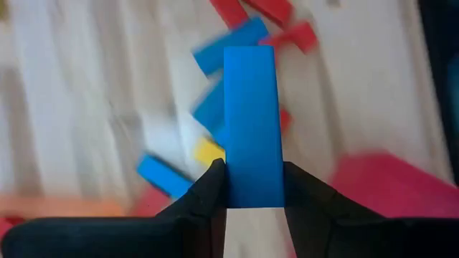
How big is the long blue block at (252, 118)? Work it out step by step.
Real size ~ 7.2 cm
Endpoints: (250, 47), (255, 207)
Apparent size = sqrt((255 - 250)**2 + (207 - 47)**2) = 160 px
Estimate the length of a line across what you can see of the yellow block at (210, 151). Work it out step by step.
Real size ~ 2.7 cm
Endpoints: (202, 163), (216, 144)
Apparent size = sqrt((216 - 202)**2 + (163 - 144)**2) = 24 px
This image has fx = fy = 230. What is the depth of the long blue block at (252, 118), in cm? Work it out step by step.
Distance from the camera = focal length * real size / apparent size = 230 * 7.2 / 160 = 10.3 cm
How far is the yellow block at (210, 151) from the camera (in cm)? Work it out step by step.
Distance from the camera = focal length * real size / apparent size = 230 * 2.7 / 24 = 25.9 cm
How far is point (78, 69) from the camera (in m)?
0.276
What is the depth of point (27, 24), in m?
0.274
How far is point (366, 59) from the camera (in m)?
0.288
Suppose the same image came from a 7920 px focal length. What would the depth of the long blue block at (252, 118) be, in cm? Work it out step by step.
Distance from the camera = focal length * real size / apparent size = 7920 * 7.2 / 160 = 356.4 cm
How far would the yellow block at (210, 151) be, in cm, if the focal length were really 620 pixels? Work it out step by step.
Distance from the camera = focal length * real size / apparent size = 620 * 2.7 / 24 = 69.8 cm
